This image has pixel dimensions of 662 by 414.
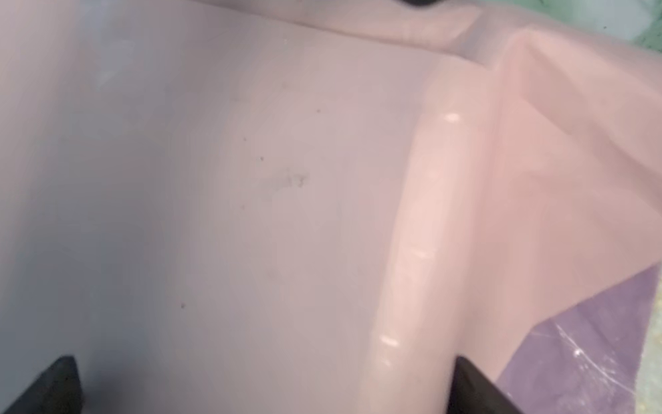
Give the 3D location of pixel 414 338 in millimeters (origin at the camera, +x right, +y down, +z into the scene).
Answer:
(14, 20, 87)

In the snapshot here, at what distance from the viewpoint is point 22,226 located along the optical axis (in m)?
0.096

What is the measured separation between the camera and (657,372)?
0.154 m

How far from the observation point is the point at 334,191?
8.5cm

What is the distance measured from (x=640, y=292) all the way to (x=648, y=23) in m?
0.078

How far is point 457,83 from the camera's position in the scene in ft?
0.269

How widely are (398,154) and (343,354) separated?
34 mm

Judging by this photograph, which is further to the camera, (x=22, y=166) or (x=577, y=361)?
(x=577, y=361)

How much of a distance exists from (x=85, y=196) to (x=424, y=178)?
0.071 metres

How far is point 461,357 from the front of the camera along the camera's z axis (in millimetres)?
102

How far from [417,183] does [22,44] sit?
9.6cm

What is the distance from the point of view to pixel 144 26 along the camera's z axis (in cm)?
9.0

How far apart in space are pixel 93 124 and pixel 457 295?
81 millimetres

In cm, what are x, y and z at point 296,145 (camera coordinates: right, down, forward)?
(-0.7, -1.2, 8.6)

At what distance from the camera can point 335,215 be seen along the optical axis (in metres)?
0.085

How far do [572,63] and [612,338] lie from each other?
3.82 inches

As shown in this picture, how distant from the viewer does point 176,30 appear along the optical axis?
89 mm

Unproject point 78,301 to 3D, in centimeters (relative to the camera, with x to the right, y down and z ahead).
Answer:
(-5.4, 1.9, 9.4)

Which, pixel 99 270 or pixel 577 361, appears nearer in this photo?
pixel 99 270

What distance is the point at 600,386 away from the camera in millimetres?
156
